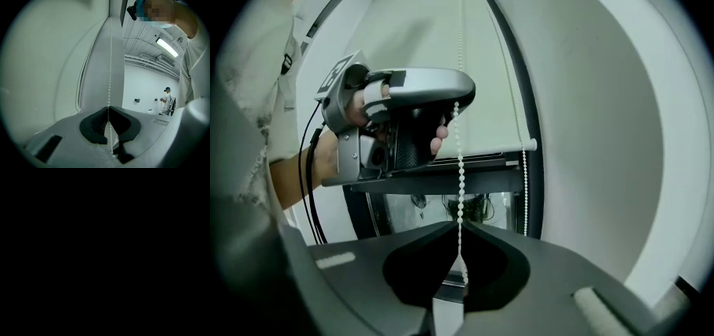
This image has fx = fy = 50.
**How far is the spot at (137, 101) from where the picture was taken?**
About 149.4 cm

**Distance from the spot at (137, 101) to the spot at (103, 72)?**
About 181.4 cm

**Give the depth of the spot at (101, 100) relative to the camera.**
About 22.9 cm

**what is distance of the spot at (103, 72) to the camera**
About 25.6 cm

